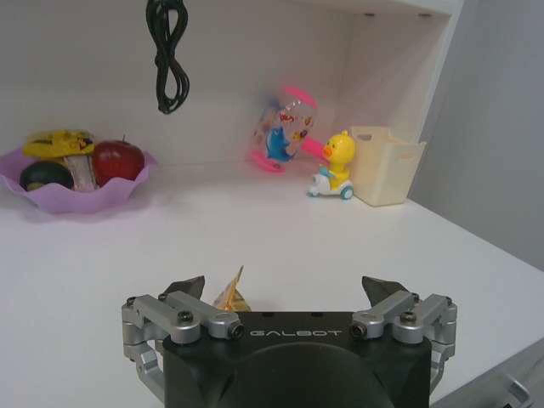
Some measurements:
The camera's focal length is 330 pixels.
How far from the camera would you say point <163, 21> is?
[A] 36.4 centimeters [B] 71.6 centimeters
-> A
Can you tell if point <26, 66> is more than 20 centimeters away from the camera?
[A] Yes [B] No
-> A
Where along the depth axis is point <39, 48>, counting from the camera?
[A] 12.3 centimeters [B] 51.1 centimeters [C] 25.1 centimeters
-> B
